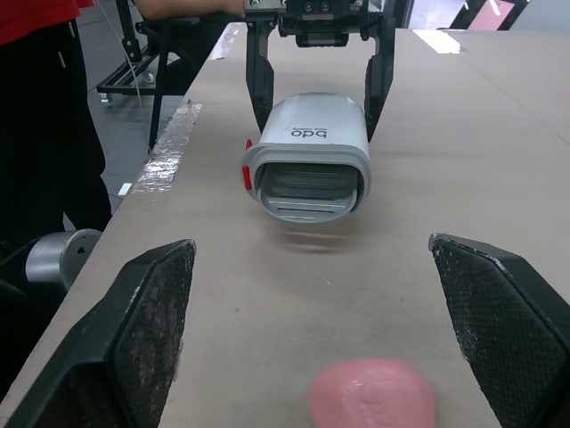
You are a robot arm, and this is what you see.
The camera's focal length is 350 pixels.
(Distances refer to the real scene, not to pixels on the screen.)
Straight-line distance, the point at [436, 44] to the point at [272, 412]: 27.4 in.
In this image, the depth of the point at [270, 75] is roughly 10.1 in.
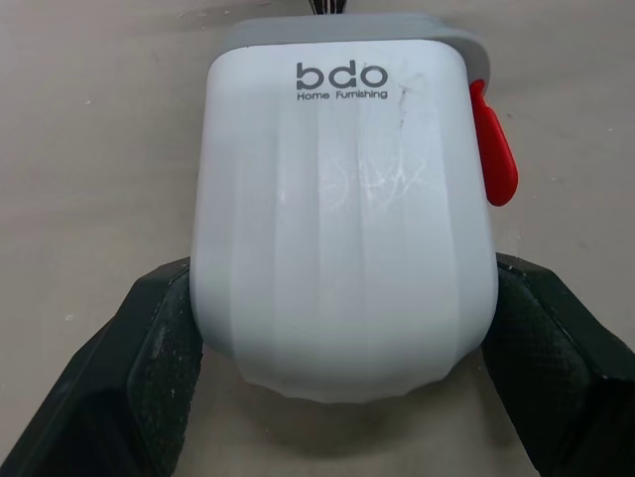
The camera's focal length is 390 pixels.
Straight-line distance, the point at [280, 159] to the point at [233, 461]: 2.6 in.
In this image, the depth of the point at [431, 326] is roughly 2.6 in.
